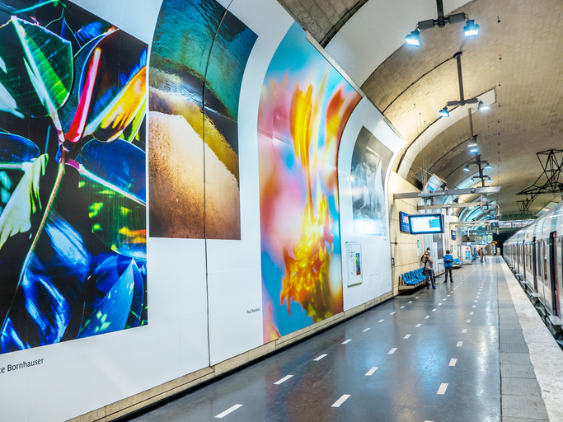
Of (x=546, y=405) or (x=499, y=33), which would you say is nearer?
(x=546, y=405)

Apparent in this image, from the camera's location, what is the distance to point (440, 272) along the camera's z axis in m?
29.9

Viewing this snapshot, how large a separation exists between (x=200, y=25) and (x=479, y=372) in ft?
19.3

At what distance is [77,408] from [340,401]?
2.72 metres

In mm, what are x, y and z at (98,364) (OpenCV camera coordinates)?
(-1803, 1513, 4210)

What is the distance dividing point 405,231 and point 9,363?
1618 cm

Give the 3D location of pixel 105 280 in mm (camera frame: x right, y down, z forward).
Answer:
(-1810, 714, 4385)

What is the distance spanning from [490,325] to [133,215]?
796 centimetres

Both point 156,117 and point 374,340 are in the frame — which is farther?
point 374,340

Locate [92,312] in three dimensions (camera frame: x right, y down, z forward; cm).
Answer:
(-187, 101, 423)

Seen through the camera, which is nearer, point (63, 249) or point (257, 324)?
point (63, 249)

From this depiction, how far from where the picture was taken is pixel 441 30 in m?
11.4

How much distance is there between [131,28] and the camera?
480 cm

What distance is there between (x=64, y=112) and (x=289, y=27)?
165 inches

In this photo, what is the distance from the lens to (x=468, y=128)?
20.7 m

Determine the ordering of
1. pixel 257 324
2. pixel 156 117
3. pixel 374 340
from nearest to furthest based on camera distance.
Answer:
pixel 156 117
pixel 257 324
pixel 374 340

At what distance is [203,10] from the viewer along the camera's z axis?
5.57 m

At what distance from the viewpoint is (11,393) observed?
341 centimetres

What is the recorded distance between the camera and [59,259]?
3.92m

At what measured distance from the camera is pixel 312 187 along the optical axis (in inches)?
369

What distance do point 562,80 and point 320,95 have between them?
12.4 meters

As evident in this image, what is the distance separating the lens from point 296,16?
8.07 metres

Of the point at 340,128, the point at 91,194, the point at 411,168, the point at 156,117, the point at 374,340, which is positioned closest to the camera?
the point at 91,194
